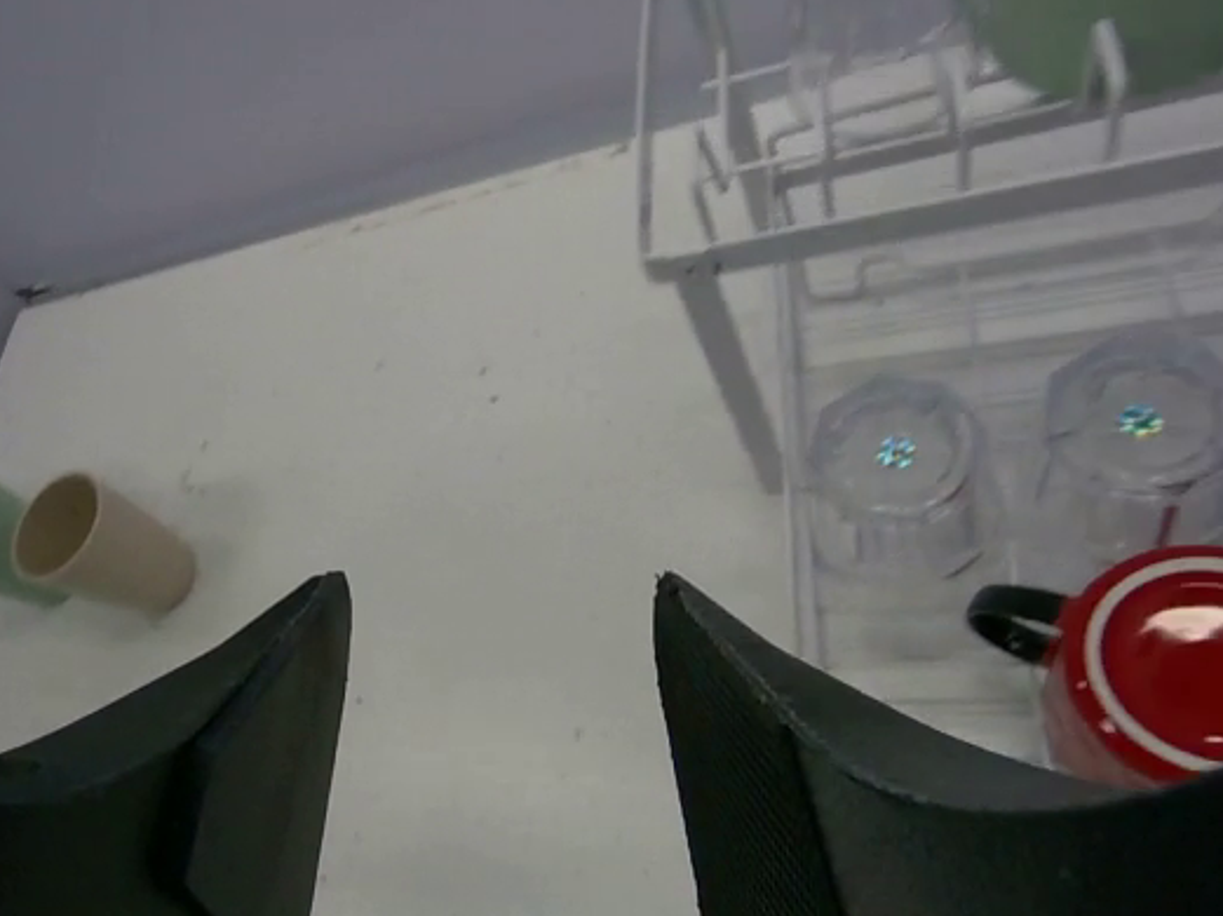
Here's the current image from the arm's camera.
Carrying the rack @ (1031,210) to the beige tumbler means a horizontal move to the left in the frame.
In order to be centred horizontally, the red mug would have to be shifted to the left.
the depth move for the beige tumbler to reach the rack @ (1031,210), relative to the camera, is closer
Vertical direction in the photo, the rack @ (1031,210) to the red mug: down.
